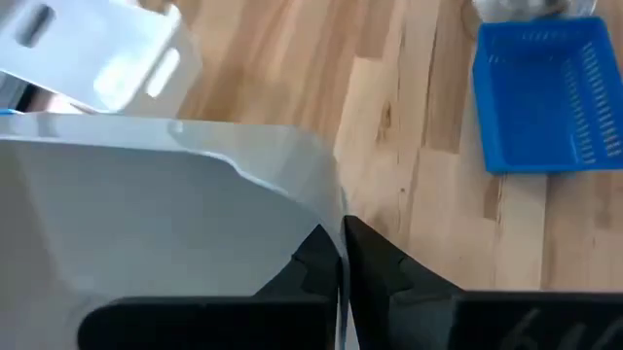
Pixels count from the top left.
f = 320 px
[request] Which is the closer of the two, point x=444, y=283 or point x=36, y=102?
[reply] Point x=444, y=283
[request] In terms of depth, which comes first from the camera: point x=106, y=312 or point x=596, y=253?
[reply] Point x=106, y=312
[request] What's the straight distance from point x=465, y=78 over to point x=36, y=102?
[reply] 0.530 m
